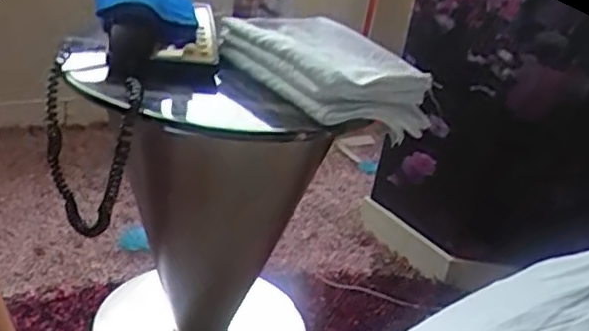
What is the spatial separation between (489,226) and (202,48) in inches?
24.19

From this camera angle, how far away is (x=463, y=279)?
1224 millimetres

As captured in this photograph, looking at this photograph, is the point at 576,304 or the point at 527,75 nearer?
the point at 576,304

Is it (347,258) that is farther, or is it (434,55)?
(347,258)

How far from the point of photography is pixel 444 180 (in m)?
1.146

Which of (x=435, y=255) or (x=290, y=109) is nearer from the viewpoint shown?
(x=290, y=109)

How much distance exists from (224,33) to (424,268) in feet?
2.279

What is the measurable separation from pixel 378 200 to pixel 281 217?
0.344 m

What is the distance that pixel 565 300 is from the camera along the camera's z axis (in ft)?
1.952

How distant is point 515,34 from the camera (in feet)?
2.471

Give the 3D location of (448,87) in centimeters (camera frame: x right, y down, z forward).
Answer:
(23.4, -11.9, 98.7)

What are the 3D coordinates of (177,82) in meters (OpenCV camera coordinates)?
(-0.138, -0.098, 0.761)

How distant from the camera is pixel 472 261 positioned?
46.81 inches

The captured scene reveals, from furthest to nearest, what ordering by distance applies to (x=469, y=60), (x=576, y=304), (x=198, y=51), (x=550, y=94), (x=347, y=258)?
(x=347, y=258) → (x=469, y=60) → (x=198, y=51) → (x=550, y=94) → (x=576, y=304)

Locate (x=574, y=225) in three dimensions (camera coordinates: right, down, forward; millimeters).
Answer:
(416, 90, 968)

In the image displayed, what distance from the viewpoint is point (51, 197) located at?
4.489 ft

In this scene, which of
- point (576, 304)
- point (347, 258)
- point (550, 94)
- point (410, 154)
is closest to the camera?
point (576, 304)

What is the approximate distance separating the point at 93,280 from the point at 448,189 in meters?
0.666

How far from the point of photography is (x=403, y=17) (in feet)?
3.508

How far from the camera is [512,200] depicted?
1.041 m

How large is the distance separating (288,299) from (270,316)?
5.1 centimetres

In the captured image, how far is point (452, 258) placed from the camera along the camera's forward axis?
1.225 meters

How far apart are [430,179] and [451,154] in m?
0.098
